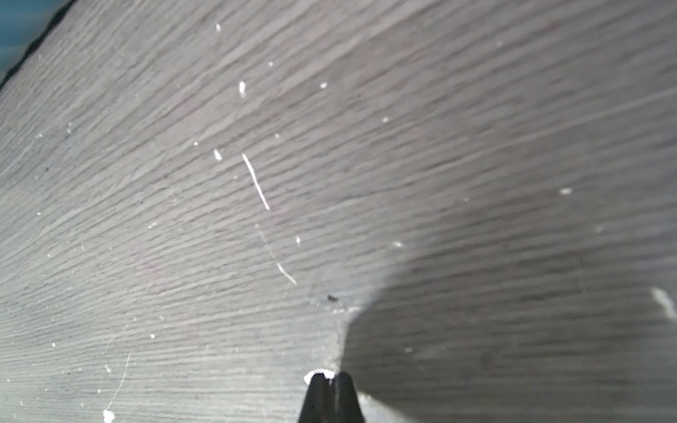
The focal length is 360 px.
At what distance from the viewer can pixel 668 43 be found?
5.7 cm

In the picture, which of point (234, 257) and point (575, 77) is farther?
point (234, 257)

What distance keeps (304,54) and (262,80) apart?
1.5 cm

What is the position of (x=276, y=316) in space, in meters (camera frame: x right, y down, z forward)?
(-0.019, 0.030, 0.113)

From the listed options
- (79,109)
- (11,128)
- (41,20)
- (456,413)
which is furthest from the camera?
(11,128)

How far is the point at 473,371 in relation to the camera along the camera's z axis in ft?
0.28

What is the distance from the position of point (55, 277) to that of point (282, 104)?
16.1 centimetres

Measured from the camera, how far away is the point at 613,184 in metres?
0.07

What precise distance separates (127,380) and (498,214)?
6.76 inches

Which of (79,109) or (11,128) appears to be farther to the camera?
(11,128)

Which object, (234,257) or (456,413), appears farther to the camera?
(234,257)

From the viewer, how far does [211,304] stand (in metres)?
0.13

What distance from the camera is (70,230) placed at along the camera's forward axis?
0.16 m

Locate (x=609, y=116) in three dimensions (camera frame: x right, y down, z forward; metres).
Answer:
(0.047, -0.016, 0.063)

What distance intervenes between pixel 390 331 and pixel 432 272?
20 millimetres

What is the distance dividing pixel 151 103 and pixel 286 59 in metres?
0.06

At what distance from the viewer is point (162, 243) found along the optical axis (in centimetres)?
13.2

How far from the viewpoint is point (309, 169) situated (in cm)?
9.5

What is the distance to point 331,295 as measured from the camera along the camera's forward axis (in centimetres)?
10.1

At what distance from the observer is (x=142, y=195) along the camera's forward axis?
0.430ft

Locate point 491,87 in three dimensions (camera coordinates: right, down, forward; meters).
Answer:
(0.030, -0.023, 0.070)

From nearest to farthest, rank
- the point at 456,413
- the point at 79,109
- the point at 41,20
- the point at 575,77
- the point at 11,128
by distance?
1. the point at 575,77
2. the point at 456,413
3. the point at 41,20
4. the point at 79,109
5. the point at 11,128

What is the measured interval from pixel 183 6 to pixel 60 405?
0.729 feet
